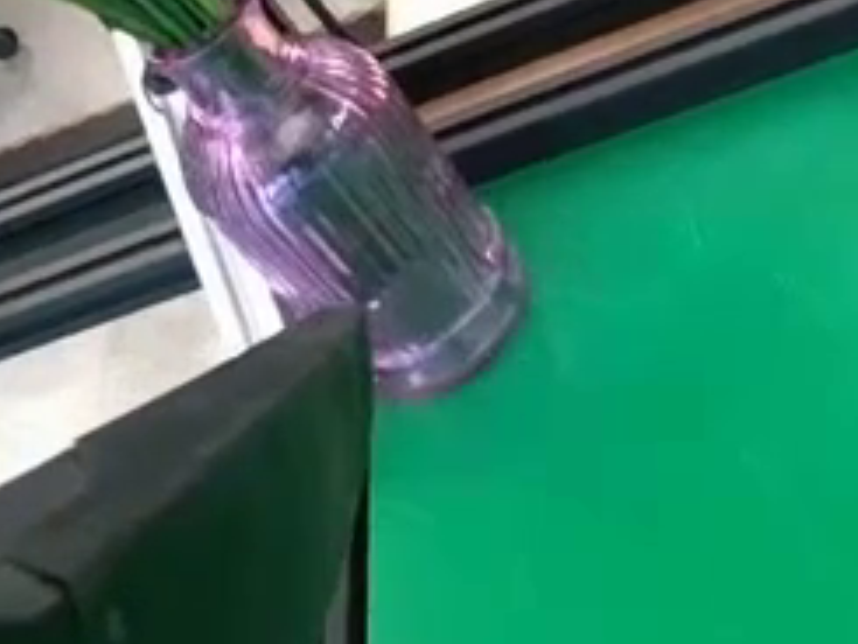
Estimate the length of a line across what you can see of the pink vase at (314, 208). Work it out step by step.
True size ≈ 5.7 cm
Edge pixels: (250, 260), (419, 124)
Size in pixels = √((419 - 250)² + (260 - 124)²) = 217 px
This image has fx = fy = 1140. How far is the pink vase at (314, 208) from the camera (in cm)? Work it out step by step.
Distance = focal length · true size / size in pixels = 1140 · 5.7 / 217 = 29.9 cm
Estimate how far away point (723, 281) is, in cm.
33.1
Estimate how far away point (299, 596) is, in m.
0.086
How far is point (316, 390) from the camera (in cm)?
8.8
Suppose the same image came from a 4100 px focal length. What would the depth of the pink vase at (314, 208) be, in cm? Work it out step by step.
Distance = focal length · true size / size in pixels = 4100 · 5.7 / 217 = 107.7 cm
